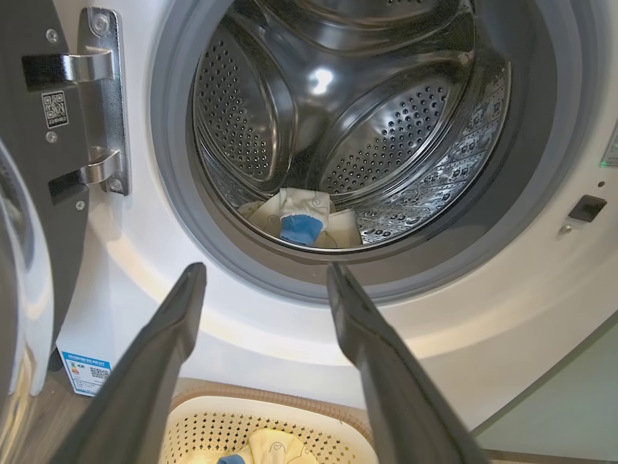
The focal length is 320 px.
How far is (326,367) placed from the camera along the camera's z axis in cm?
37.6

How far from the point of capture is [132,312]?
0.321 metres

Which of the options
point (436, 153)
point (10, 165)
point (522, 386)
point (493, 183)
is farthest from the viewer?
point (436, 153)

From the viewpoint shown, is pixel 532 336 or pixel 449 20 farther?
pixel 449 20

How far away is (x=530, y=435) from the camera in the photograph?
48.6 cm

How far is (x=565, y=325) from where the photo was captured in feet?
1.094

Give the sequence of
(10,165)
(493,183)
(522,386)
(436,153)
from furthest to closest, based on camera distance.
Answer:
(436,153) → (522,386) → (493,183) → (10,165)

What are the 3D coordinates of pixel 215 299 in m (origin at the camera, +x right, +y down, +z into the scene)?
(-0.100, 0.074, 0.331)

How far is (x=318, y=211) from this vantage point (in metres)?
0.435

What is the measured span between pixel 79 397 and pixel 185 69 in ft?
1.747

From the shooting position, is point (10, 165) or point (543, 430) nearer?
point (10, 165)

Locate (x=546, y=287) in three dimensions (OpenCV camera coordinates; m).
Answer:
(0.217, 0.051, 0.314)

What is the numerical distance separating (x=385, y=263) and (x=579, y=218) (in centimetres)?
16.2

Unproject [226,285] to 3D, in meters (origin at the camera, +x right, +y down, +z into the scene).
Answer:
(-0.085, 0.056, 0.319)

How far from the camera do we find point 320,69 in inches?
20.29

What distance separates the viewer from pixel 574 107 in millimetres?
225

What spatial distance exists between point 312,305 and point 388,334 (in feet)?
0.873

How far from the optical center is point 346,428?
410mm

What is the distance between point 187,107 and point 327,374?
32.7cm

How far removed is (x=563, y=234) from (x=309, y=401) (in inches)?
13.05

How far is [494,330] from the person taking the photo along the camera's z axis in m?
0.338

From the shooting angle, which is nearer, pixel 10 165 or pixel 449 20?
pixel 10 165

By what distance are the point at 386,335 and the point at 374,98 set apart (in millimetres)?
539
